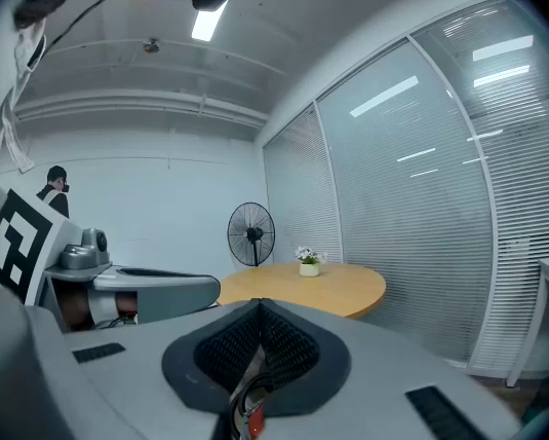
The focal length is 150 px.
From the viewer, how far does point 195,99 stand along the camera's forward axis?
1539 millimetres

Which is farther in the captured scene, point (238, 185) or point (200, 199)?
point (238, 185)

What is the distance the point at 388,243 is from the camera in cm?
99.6

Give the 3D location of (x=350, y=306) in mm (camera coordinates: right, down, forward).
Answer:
(287, 319, 506)

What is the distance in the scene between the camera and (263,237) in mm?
2005

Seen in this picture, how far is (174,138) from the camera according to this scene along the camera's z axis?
181.7 cm

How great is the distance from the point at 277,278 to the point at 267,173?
67.97 inches

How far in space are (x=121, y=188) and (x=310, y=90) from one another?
256.9cm

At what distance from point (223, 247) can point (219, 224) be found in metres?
0.322

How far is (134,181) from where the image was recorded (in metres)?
1.495

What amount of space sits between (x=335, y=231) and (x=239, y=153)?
1891 mm

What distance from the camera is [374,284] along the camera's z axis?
0.683m

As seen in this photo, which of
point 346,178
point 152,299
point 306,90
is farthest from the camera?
point 306,90

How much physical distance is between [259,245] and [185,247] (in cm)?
96.7

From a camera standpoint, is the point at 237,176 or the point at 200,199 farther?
the point at 237,176

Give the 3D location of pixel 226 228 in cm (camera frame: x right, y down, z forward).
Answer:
(-67.9, 12.3, 210.8)

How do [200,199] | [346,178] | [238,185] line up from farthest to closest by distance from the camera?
[238,185] > [200,199] > [346,178]

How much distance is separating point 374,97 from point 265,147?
5.473ft

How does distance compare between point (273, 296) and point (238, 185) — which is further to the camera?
point (238, 185)

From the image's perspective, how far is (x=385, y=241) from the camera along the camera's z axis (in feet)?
3.333

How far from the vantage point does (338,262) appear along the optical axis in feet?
4.384

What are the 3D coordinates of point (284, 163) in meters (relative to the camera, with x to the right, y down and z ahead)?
(0.139, -0.727, 1.955)

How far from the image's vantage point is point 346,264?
1.164 metres
